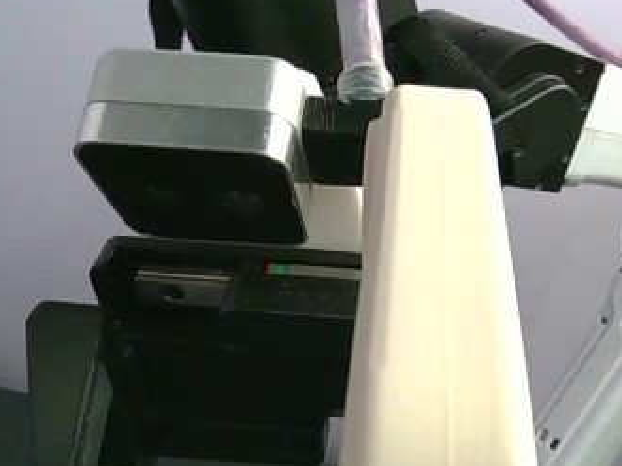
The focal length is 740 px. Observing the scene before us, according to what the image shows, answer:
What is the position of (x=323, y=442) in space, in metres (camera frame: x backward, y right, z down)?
(-0.218, 0.004, 0.062)

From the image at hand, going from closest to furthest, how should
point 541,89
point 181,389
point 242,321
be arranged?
point 242,321, point 181,389, point 541,89

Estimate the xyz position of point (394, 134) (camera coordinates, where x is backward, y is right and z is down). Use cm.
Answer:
(-9.2, 1.0, -1.2)

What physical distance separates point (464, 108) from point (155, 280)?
132mm

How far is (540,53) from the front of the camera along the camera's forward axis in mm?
279

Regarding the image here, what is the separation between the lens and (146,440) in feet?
0.701

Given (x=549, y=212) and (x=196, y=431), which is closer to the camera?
(x=196, y=431)

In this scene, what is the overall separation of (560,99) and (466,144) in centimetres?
20.5

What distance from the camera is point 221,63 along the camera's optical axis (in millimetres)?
152

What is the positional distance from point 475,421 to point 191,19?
19.7 centimetres

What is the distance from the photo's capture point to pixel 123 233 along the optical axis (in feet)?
2.521

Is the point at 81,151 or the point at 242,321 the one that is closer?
the point at 81,151

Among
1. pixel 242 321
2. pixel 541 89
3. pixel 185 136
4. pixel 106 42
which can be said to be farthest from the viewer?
pixel 106 42

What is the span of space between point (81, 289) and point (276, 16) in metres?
0.614

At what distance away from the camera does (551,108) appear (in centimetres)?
27.6

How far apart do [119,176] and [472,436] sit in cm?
11.4

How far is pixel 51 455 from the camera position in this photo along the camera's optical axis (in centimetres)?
17.0

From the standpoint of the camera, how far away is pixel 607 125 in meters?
0.321

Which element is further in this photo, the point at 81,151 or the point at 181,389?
the point at 181,389

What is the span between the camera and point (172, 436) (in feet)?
0.735

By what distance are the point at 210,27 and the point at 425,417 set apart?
0.191m

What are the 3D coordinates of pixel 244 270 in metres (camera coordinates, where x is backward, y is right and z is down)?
(-0.201, -0.017, 0.010)

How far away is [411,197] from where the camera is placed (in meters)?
0.083
